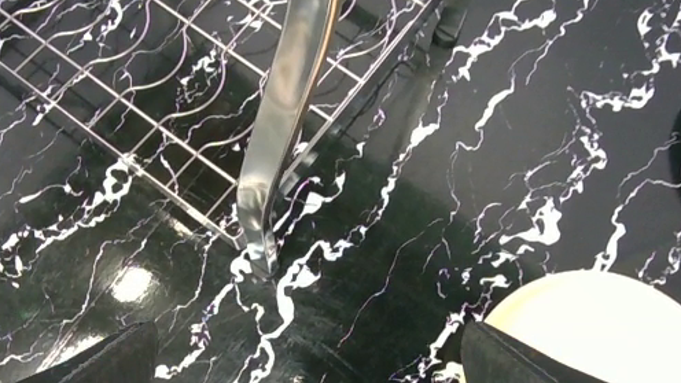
Operator: Advance the TCP 0.081 m along its approach direction: would it remain short of the tan plate at x=606, y=324?
Robot: yes
Operator: Horizontally speaking, is the tan plate at x=606, y=324 right of the tool tip?
Robot: yes
